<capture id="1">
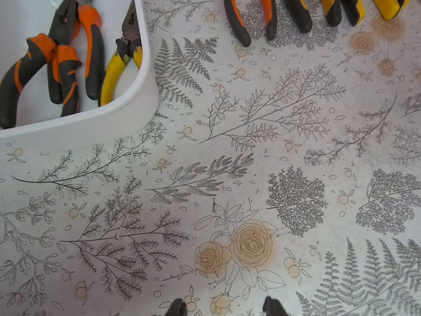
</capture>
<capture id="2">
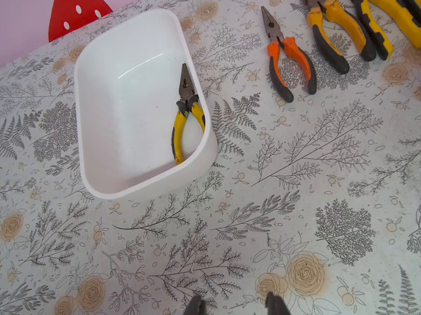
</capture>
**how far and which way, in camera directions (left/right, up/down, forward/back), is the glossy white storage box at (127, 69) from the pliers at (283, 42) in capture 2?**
left by 0.231m, then down by 0.013m, then forward by 0.054m

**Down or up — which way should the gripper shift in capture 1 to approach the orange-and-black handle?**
up

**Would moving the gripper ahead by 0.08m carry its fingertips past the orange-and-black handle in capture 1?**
no

